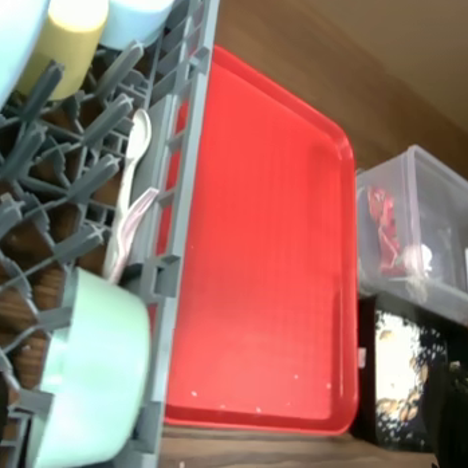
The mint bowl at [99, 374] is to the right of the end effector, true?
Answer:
No
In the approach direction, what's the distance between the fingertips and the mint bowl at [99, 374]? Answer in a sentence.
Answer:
Measured along the approach axis, the fingertips are short of the mint bowl at [99, 374] by 102 mm.
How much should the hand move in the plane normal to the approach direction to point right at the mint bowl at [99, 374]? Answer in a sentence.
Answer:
The in-plane displacement from the gripper axis to the mint bowl at [99, 374] amounts to 60 mm to the left and 99 mm down.
